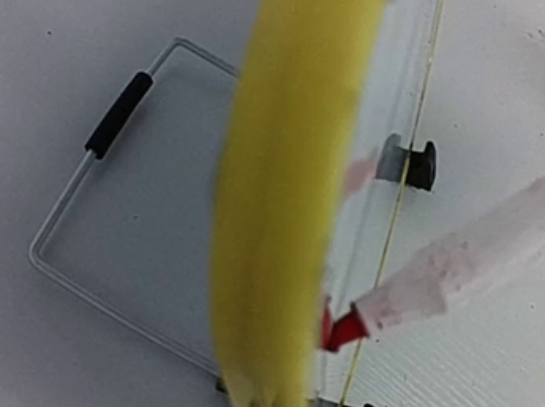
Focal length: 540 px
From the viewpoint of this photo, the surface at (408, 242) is 29 cm away.
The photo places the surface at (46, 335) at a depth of 21 cm.
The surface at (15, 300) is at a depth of 21 cm.
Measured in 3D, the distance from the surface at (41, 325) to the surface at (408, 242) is 19 cm.
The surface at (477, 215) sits 32 cm from the camera.
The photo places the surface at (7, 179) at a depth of 23 cm.
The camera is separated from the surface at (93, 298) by 22 cm.
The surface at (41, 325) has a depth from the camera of 21 cm.
